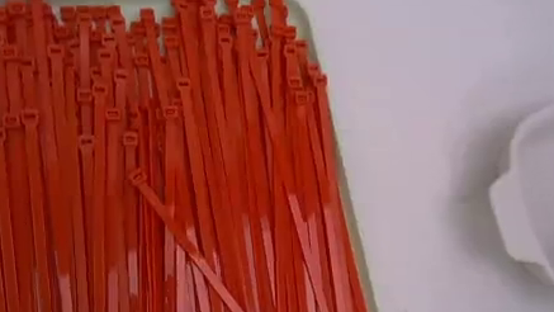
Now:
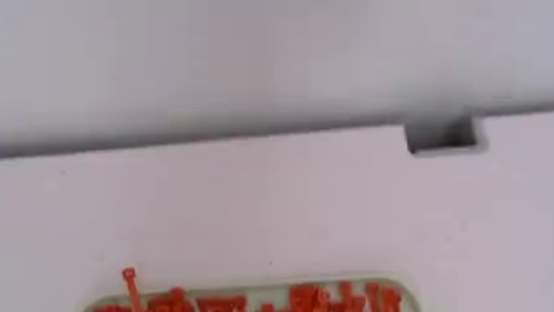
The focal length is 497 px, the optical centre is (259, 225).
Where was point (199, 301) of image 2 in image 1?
[62, 7]
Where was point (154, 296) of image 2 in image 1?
out of view
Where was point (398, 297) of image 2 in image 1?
[286, 7]
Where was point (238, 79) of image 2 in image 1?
out of view
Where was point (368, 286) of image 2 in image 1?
out of view
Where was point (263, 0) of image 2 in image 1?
out of view
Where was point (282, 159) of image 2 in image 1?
out of view
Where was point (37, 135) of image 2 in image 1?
out of view
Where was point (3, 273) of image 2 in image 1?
out of view
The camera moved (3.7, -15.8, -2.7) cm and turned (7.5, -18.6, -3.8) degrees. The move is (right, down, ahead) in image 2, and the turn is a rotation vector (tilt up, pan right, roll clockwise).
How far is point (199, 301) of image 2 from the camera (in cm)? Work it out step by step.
Same point in image 1: (62, 7)
Lens distortion: small
Without the rotation = (62, 7) rotated by (-7.5, 18.6, 3.8) degrees = (248, 86)
Parallax in y = 86 - 301 = -215 px
Pixels from centre = 86 - 225 = -139 px
Depth = (focal length * move down - pixels from centre * move ahead) / parallax = (497 * (-15.8) - (-139) * (-2.7)) / (-215) = (-7852.6 - 375.3) / (-215) = -8227.9 / (-215) = 38.3 cm
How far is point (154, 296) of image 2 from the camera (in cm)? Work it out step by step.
Same point in image 1: out of view, so can't triangulate
Depth by eye ~ 38.1 cm
